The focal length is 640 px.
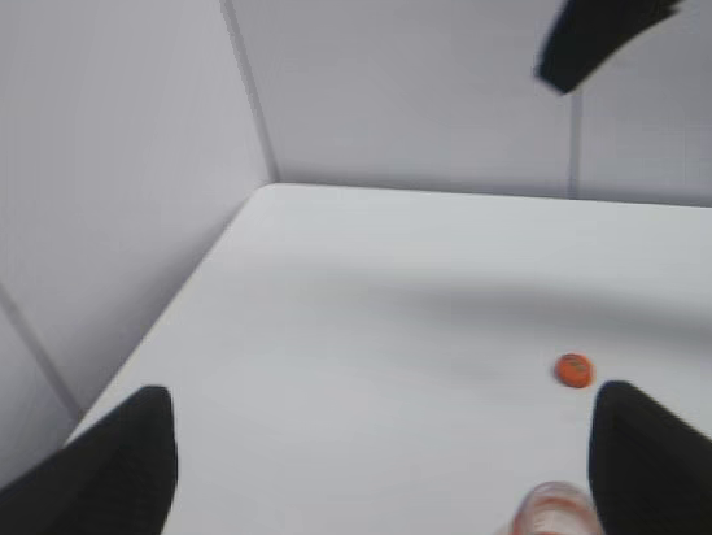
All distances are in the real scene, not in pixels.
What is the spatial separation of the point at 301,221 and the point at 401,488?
349mm

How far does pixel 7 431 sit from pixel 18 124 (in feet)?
0.77

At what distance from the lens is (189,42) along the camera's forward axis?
2.113 ft

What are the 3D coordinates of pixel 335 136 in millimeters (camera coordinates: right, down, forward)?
(-25, -155, 750)

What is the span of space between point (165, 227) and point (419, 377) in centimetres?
29.8

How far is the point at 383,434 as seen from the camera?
1.650ft

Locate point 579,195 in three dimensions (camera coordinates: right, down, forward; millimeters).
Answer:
(246, -79, 697)

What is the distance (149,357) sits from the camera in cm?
59.7

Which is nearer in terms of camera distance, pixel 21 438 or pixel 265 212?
pixel 21 438

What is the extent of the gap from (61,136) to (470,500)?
1.367 ft

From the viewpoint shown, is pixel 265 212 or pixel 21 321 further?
pixel 265 212

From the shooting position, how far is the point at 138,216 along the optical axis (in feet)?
1.99

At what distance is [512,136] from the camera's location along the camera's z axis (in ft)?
2.22

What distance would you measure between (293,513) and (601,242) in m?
0.38

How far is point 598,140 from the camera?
649 millimetres

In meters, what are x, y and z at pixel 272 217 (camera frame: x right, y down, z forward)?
(-0.097, -0.058, 0.743)

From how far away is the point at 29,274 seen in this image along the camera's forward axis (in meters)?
0.50

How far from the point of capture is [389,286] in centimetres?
62.3

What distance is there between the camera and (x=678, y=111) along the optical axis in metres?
0.60

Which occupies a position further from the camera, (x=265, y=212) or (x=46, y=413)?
(x=265, y=212)

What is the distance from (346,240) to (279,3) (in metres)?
0.26
